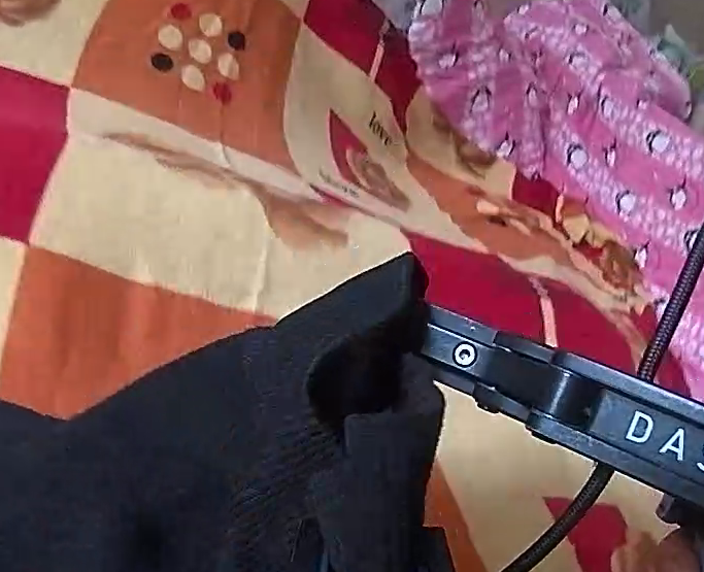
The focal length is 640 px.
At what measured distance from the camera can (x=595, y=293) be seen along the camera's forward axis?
2.665ft

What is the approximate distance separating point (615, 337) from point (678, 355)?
47.2 centimetres

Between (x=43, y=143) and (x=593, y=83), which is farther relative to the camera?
(x=593, y=83)

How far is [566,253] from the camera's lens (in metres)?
0.97

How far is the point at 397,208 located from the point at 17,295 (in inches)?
22.40

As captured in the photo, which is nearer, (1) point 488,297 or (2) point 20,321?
(2) point 20,321

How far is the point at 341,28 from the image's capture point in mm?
894

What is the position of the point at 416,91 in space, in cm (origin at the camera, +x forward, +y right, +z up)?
(104.8, 10.8, 33.6)

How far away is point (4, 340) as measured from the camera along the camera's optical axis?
10.68 inches

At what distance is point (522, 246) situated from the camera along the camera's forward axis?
83.6cm

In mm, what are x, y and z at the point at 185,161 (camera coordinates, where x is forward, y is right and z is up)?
(411, -111, 86)

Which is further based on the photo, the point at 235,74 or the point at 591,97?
the point at 591,97

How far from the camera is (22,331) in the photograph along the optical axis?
0.914ft

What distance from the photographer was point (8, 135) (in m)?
0.33

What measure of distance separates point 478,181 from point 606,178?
269 mm

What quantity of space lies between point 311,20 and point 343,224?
0.55 metres

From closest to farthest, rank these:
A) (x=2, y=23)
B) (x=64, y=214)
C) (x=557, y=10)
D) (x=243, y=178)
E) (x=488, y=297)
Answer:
(x=64, y=214) < (x=243, y=178) < (x=488, y=297) < (x=2, y=23) < (x=557, y=10)

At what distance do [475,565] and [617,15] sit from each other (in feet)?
4.98

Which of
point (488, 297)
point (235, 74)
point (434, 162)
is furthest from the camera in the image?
point (434, 162)

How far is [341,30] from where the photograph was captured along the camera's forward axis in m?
0.89

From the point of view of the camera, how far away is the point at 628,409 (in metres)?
0.10

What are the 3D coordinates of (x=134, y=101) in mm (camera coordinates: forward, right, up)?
(583, -211, 187)

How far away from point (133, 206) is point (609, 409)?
30.8 cm
